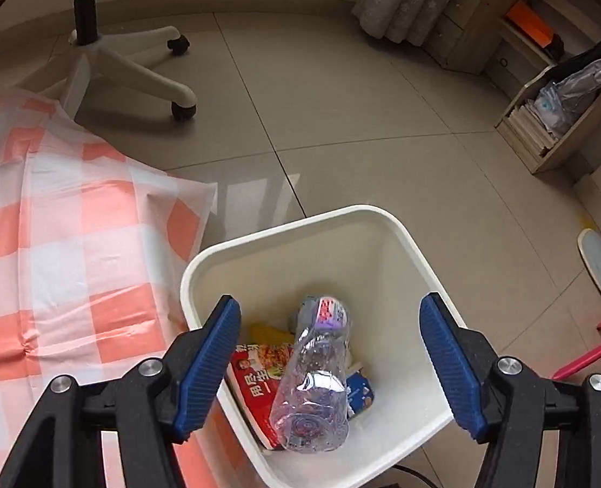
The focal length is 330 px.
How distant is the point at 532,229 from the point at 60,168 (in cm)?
105.3

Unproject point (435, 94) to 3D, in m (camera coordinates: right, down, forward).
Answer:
(0.470, -0.526, 1.020)

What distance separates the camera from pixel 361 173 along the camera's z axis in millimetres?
728

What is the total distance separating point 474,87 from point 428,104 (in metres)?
0.426

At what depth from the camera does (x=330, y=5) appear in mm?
1095

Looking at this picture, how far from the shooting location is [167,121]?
66.7 cm

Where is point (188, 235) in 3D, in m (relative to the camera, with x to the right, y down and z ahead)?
(-0.125, -0.009, 0.358)

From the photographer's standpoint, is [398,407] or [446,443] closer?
[398,407]

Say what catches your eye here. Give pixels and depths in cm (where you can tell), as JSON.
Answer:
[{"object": "crumpled clear plastic bottle", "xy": [313, 379]}, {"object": "white plastic bin", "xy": [407, 250], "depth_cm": 31.7}, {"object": "orange-and-white checked tablecloth", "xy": [40, 238]}, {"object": "red snack packet", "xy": [256, 373], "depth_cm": 38.9}]

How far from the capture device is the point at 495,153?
937 millimetres

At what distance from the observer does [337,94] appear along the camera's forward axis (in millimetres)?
860

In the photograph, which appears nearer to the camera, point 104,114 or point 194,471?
point 194,471

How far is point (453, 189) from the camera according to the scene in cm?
78.3

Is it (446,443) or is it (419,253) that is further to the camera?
(446,443)

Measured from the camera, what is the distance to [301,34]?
1004 mm

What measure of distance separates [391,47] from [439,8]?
264 mm

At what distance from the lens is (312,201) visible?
655 mm

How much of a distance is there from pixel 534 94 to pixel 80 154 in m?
1.274
